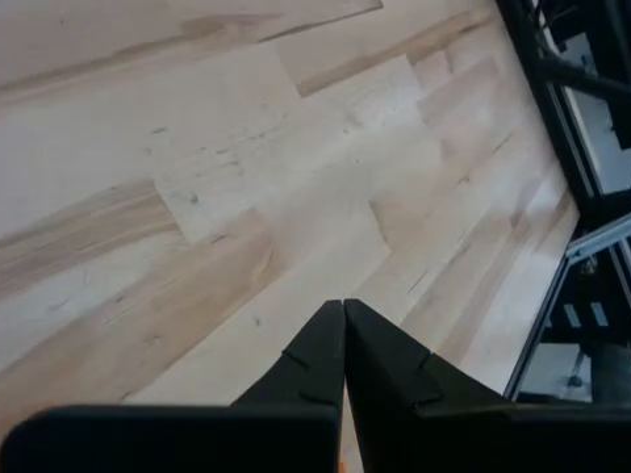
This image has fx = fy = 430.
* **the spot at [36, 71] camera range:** 18.5 centimetres.
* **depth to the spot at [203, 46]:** 24.7 centimetres.
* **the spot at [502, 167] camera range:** 49.2 centimetres.
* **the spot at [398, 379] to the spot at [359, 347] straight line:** 1.8 centimetres.
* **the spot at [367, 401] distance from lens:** 7.9 centimetres.
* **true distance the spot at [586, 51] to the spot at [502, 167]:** 57.9 centimetres.
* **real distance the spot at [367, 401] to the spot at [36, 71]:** 20.0 centimetres.
